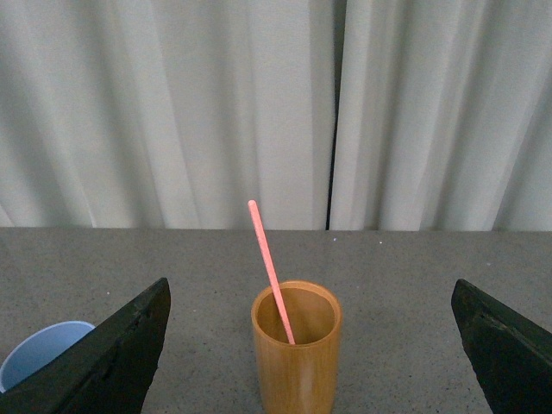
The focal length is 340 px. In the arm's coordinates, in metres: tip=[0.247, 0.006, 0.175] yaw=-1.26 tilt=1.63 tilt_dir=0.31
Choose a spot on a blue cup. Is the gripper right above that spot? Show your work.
Blue cup: pixel (45, 345)
Spot straight below the gripper: below the picture
Error right in the picture ≈ -0.234 m
Error up in the picture ≈ 0.151 m
Picture right, in the arm's axes = (cos(yaw), sin(yaw)) = (cos(-1.26), sin(-1.26)) = (0.306, -0.952)
Picture up, in the arm's axes = (-sin(yaw), cos(yaw)) = (0.952, 0.306)
Move = error right · picture right + error up · picture up = -0.234 · (0.306, -0.952) + 0.151 · (0.952, 0.306) = (0.072, 0.269) m
Target = tip + move = (0.247, 0.006) + (0.072, 0.269) = (0.319, 0.275) m
Length of the move = √(0.072² + 0.269²) = 0.278 m
Lined up (within 0.02 m)? 0.278 ≥ 0.02, so no
